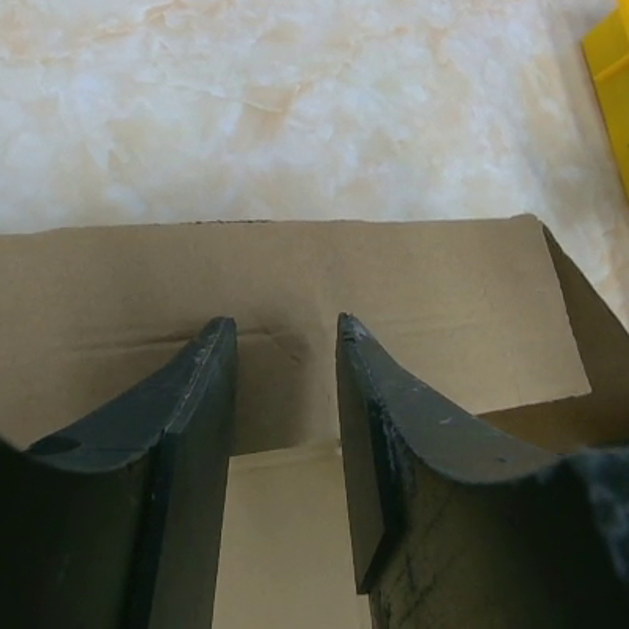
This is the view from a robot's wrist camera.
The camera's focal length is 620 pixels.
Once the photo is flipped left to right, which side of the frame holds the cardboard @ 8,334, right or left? Right.
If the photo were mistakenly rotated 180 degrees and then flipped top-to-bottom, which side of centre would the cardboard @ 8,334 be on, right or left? Right.
